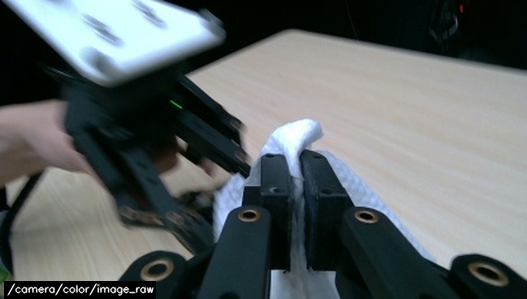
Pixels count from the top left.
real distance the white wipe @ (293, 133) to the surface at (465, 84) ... 382 millimeters.
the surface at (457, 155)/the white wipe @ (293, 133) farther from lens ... The surface at (457, 155).
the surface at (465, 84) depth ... 377 millimeters.
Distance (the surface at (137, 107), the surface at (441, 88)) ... 393 millimeters.
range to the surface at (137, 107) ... 146 millimeters.
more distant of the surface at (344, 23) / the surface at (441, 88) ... The surface at (344, 23).
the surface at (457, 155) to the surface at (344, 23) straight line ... 1341 millimeters.
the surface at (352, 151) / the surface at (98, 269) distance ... 275 millimeters.
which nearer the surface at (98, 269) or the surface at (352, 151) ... The surface at (98, 269).
